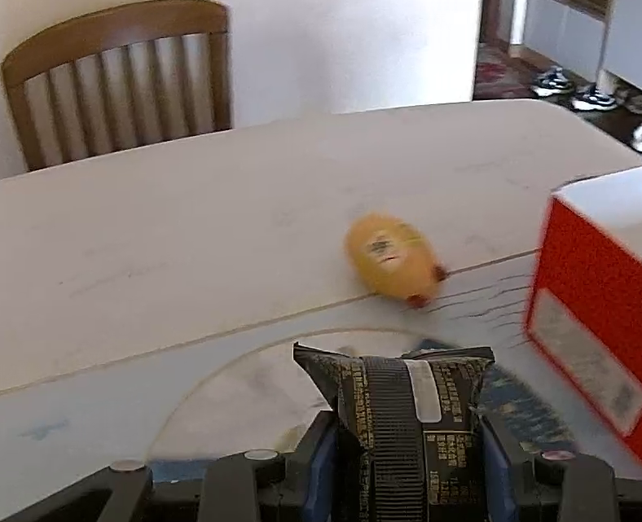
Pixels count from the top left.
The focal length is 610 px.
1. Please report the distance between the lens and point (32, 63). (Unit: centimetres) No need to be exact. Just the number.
97
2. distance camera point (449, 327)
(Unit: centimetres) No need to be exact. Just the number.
40
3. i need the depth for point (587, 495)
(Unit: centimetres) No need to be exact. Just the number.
8
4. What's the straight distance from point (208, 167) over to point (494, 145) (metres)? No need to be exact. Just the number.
0.29
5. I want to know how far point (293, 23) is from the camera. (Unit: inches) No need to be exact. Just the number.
48
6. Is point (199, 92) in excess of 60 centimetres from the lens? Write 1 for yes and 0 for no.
1
